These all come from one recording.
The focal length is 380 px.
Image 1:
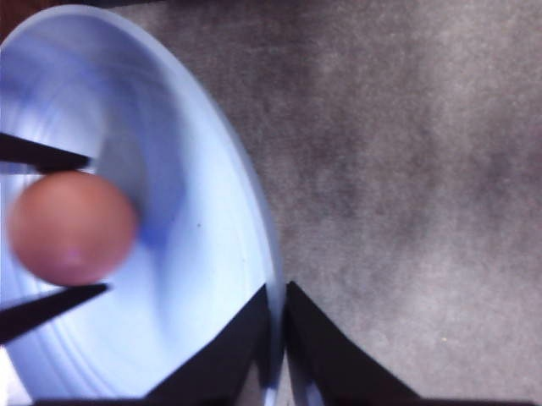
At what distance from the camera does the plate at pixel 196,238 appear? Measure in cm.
Approx. 15.0 centimetres
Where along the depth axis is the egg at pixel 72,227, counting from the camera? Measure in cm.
Approx. 14.6 centimetres
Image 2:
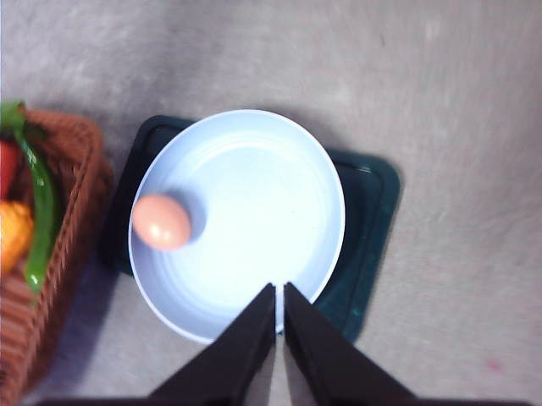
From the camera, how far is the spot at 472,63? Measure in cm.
Approx. 31.5 centimetres
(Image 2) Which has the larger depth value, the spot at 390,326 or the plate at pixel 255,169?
The plate at pixel 255,169
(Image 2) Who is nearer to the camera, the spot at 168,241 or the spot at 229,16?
The spot at 168,241
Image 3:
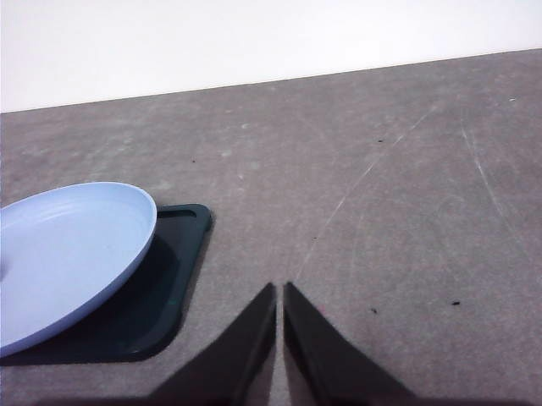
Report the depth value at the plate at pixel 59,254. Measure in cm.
Approx. 32.9 centimetres
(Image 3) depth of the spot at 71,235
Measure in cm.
Approx. 34.8 centimetres
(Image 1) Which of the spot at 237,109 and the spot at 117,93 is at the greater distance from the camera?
The spot at 237,109
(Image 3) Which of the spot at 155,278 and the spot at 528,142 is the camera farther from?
The spot at 528,142
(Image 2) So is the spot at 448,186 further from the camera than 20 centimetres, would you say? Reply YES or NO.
YES
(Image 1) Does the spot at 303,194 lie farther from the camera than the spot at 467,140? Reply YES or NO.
YES
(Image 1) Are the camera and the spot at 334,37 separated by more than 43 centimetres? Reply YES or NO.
NO
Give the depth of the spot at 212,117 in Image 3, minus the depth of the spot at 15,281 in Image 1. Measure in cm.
38.4 centimetres
